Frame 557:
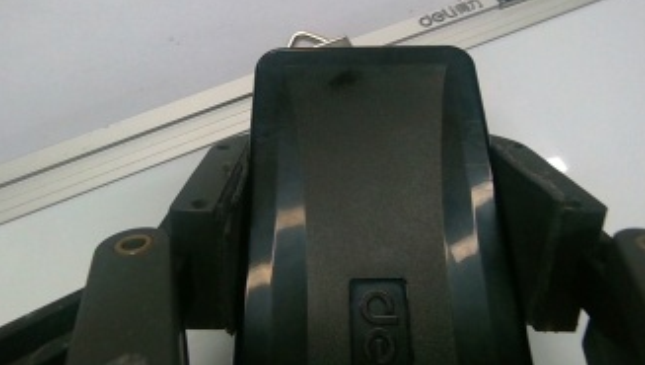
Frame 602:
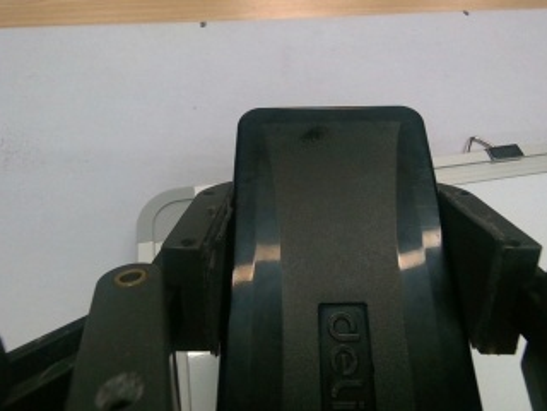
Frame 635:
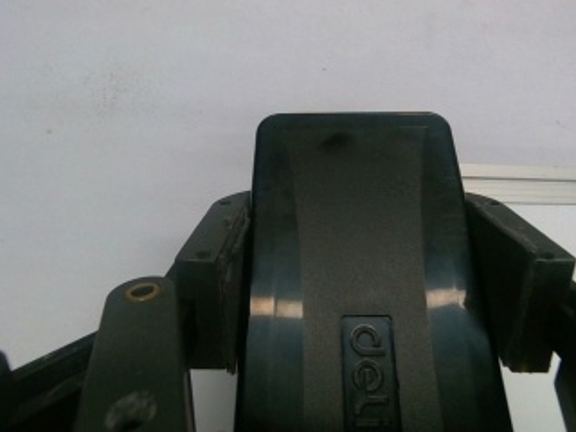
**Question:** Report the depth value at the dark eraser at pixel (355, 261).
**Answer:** 77 millimetres, roughly.

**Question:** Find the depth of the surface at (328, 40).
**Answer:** Close to 198 millimetres.

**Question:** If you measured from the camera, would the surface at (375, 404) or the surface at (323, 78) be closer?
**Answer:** The surface at (375, 404) is in front.

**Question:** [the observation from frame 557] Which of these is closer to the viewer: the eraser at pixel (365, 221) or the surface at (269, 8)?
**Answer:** The nearer one is the eraser at pixel (365, 221).

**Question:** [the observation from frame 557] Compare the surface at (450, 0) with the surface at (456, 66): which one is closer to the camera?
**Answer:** The surface at (456, 66) sits closer.

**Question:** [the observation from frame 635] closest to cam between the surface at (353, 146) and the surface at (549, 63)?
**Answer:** The surface at (353, 146) is the nearer one.

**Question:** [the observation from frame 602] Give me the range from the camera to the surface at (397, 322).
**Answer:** The camera is 70 millimetres from the surface at (397, 322).

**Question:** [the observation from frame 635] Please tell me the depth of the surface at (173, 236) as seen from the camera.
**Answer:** Somewhere near 143 millimetres.

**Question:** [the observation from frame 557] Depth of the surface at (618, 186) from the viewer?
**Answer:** That's 112 millimetres.

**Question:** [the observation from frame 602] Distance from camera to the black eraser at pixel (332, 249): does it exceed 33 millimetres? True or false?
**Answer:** true

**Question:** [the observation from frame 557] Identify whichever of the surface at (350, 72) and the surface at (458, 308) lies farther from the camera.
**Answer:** The surface at (350, 72) is the more distant one.

